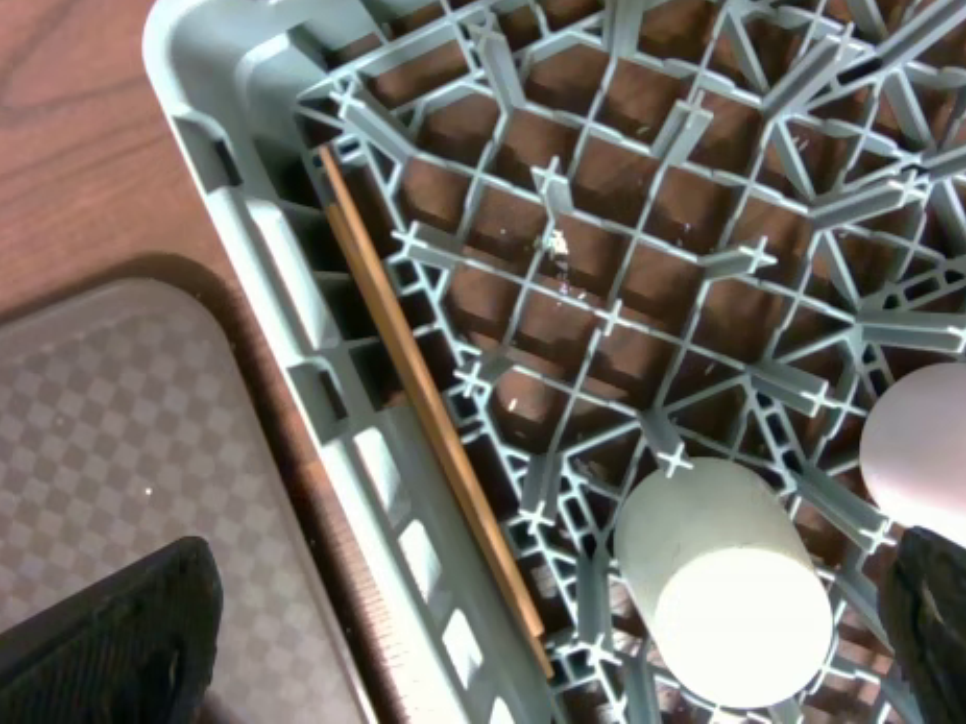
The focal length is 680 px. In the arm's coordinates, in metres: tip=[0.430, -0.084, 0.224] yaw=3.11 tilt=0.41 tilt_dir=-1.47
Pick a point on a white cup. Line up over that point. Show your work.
White cup: at (710, 553)
Spot straight below the gripper: (569, 411)
Offset right in the image ≈ 0.048 m
Offset up in the image ≈ -0.034 m
Image right, in the arm's axes = (cos(yaw), sin(yaw)) = (cos(3.11), sin(3.11)) = (-1.000, 0.032)
Image up, in the arm's axes = (-sin(yaw), cos(yaw)) = (-0.032, -1.000)
Move = offset right × image right + offset up × image up = 0.048 × (-1.000, 0.032) + (-0.034) × (-0.032, -1.000) = (-0.047, 0.036) m
New position = tip + move = (0.430, -0.084) + (-0.047, 0.036) = (0.383, -0.048) m
Distance to move = √((-0.047)² + 0.036²) = 0.059 m
Lined up already (within 0.02 m)? 0.059 ≥ 0.02, so no
